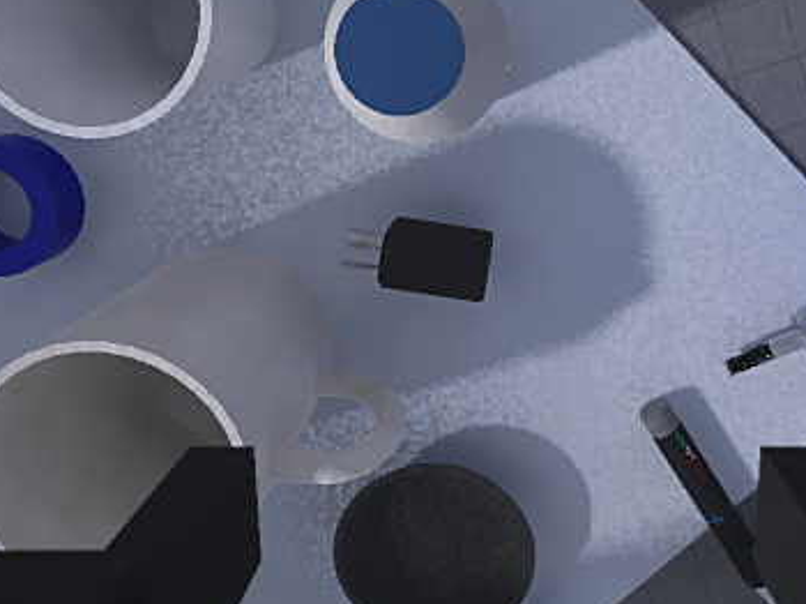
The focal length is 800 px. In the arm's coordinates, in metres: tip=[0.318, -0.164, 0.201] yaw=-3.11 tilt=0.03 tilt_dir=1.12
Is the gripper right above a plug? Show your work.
Plug: pixel (427, 257)
Going straight down, the gripper lands at: (514, 222)
Gap right in the image ≈ -0.030 m
Gap up in the image ≈ -0.004 m
Image right, in the arm's axes = (cos(yaw), sin(yaw)) = (cos(-3.11), sin(-3.11)) = (-1.000, -0.032)
Image up, in the arm's axes = (-sin(yaw), cos(yaw)) = (0.032, -1.000)
Move = gap right × image right + gap up × image up = -0.030 × (-1.000, -0.032) + (-0.004) × (0.032, -1.000) = (0.030, 0.005) m
Goal = tip + move = (0.318, -0.164) + (0.030, 0.005) = (0.348, -0.159) m
Distance to move = √(0.030² + 0.005²) = 0.030 m
Lined up (within 0.02 m)? 0.030 ≥ 0.02, so no
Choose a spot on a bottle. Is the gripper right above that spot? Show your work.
Bottle: pixel (417, 49)
Going straight down, the gripper lands at: (514, 222)
Gap right in the image ≈ -0.022 m
Gap up in the image ≈ 0.067 m
Image right, in the arm's axes = (cos(yaw), sin(yaw)) = (cos(-3.11), sin(-3.11)) = (-1.000, -0.032)
Image up, in the arm's axes = (-sin(yaw), cos(yaw)) = (0.032, -1.000)
Move = gap right × image right + gap up × image up = -0.022 × (-1.000, -0.032) + 0.067 × (0.032, -1.000) = (0.024, -0.066) m
Goal = tip + move = (0.318, -0.164) + (0.024, -0.066) = (0.342, -0.230) m
Distance to move = √(0.024² + (-0.066)²) = 0.070 m
Lined up (within 0.02 m)? 0.070 ≥ 0.02, so no
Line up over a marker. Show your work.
Marker: pixel (703, 489)
Going straight down, the gripper lands at: (514, 222)
Gap right in the image ≈ 0.076 m
Gap up in the image ≈ -0.106 m
Image right, in the arm's axes = (cos(yaw), sin(yaw)) = (cos(-3.11), sin(-3.11)) = (-1.000, -0.032)
Image up, in the arm's axes = (-sin(yaw), cos(yaw)) = (0.032, -1.000)
Move = gap right × image right + gap up × image up = 0.076 × (-1.000, -0.032) + (-0.106) × (0.032, -1.000) = (-0.079, 0.104) m
Goal = tip + move = (0.318, -0.164) + (-0.079, 0.104) = (0.239, -0.060) m
Distance to move = √((-0.079)² + 0.104²) = 0.131 m
Lined up already (within 0.02 m)? 0.131 ≥ 0.02, so no
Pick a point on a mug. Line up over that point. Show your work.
Mug: pixel (134, 420)
Going straight down, the gripper lands at: (514, 222)
Gap right in the image ≈ -0.146 m
Gap up in the image ≈ -0.073 m
Image right, in the arm's axes = (cos(yaw), sin(yaw)) = (cos(-3.11), sin(-3.11)) = (-1.000, -0.032)
Image up, in the arm's axes = (-sin(yaw), cos(yaw)) = (0.032, -1.000)
Move = gap right × image right + gap up × image up = -0.146 × (-1.000, -0.032) + (-0.073) × (0.032, -1.000) = (0.144, 0.078) m
Goal = tip + move = (0.318, -0.164) + (0.144, 0.078) = (0.462, -0.086) m
Distance to move = √(0.144² + 0.078²) = 0.164 m
Lined up already (within 0.02 m)? 0.164 ≥ 0.02, so no
